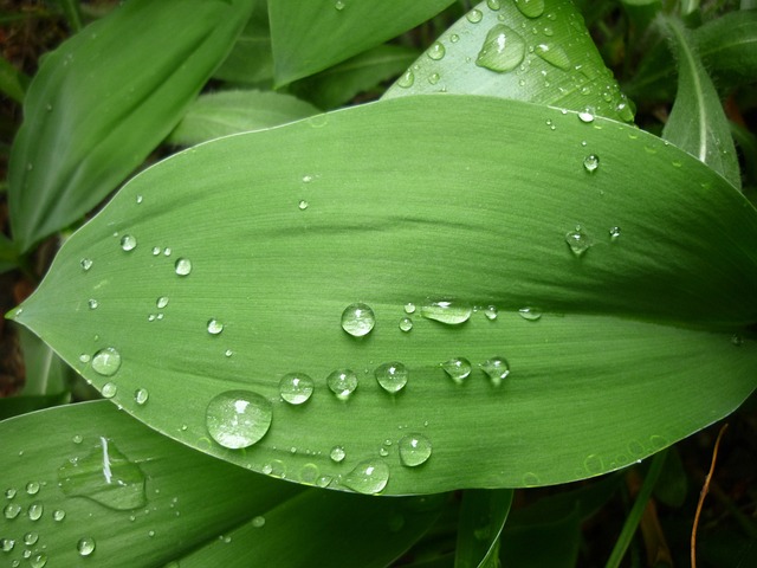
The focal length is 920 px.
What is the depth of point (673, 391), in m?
0.15
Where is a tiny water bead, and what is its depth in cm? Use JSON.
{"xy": [238, 418], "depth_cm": 13.4}
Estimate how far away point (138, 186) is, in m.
0.14
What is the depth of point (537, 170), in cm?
13.8
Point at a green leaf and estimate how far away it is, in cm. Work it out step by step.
Pixel: (699, 111)
Opposite edges: (670, 18), (733, 185)
Span in pixels = √((733 − 670)² + (185 − 18)²) = 178 px
True span ≈ 3.5 cm
Depth = focal length × true span / span in pixels = 920 × 3.5 / 178 = 18.1 cm
